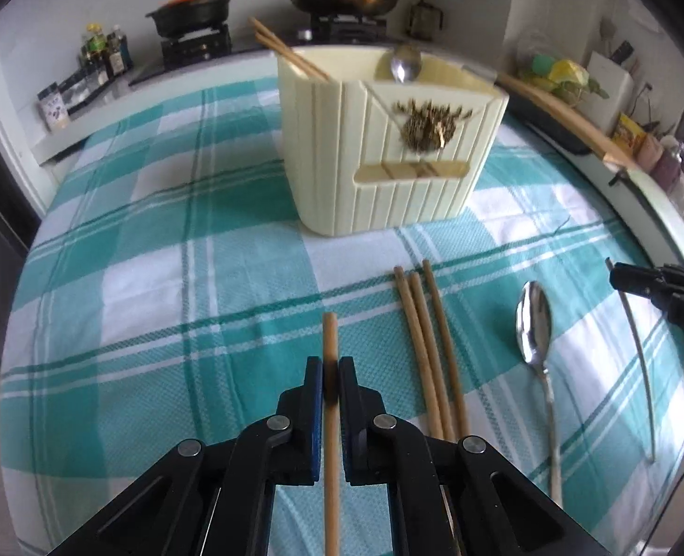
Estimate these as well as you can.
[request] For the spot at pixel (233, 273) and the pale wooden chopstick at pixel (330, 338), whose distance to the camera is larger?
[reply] The spot at pixel (233, 273)
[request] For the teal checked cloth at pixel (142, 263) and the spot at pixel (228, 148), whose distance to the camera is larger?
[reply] The spot at pixel (228, 148)
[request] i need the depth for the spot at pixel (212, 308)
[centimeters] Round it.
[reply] 19 cm
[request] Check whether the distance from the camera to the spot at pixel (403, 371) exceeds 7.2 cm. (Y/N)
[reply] Y
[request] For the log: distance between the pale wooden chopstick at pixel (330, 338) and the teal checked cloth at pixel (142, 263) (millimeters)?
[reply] 187 mm
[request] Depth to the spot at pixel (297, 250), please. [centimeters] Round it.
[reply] 22 cm
